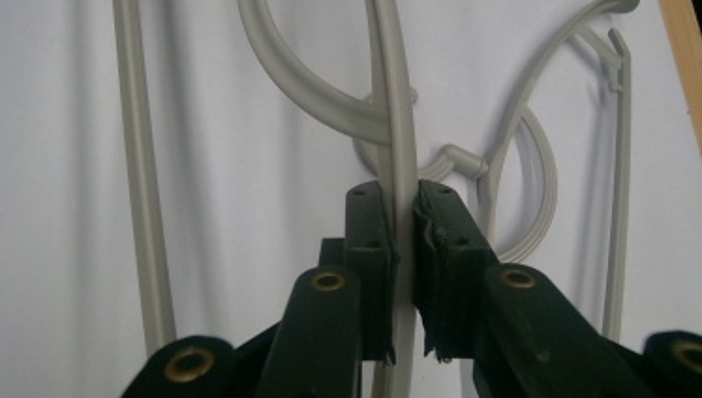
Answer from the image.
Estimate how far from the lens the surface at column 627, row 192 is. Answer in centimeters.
Estimated at 27.2 cm.
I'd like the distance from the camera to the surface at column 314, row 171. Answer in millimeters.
Around 219 mm.
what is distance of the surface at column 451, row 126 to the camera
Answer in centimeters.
Maybe 25.7 cm.
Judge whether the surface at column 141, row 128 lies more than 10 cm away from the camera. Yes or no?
yes
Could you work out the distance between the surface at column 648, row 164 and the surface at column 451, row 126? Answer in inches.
Close to 7.2 in.
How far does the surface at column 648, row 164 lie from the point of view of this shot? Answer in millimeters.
That's 315 mm.
